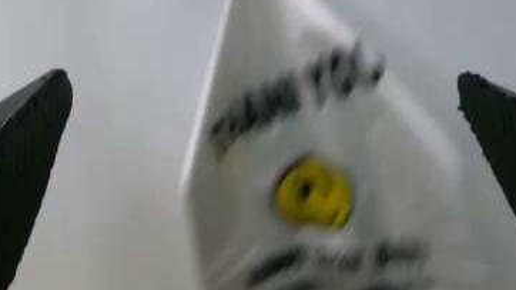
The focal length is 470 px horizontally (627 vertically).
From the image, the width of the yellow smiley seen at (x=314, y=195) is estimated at 3.4 inches.
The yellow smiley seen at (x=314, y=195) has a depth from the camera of 20.0 inches.
